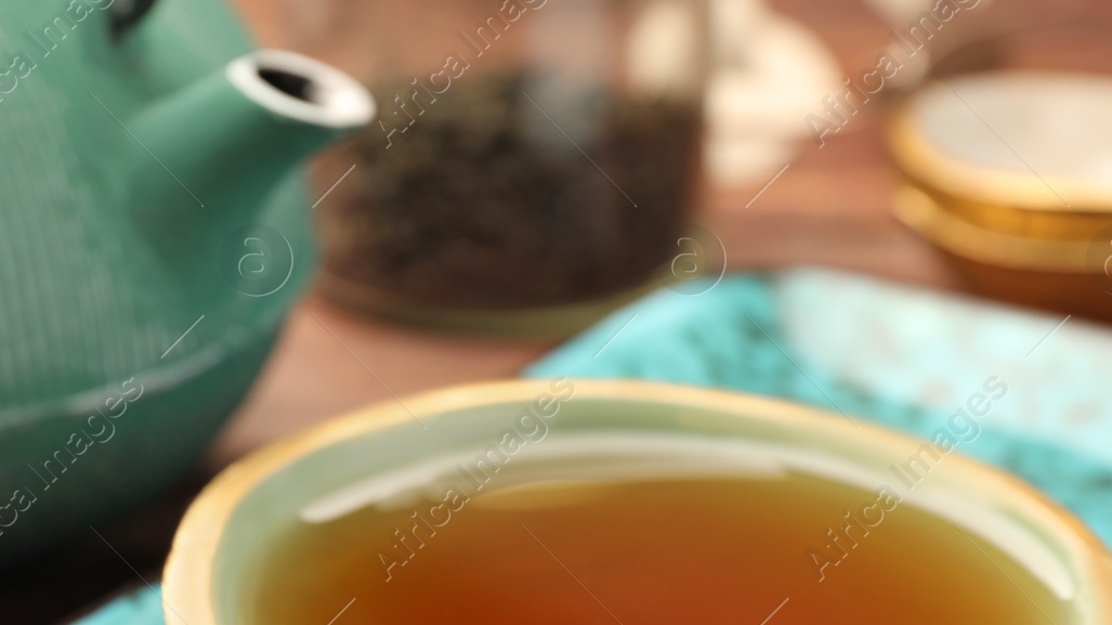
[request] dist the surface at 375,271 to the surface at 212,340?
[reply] 10.9cm
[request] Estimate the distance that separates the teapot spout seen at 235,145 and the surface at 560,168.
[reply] 11.7cm
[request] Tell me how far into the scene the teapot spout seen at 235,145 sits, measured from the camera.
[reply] 36.2cm
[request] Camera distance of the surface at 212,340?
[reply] 37.8cm
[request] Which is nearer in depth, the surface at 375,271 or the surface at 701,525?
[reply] The surface at 701,525
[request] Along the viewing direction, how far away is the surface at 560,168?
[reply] 46.8cm
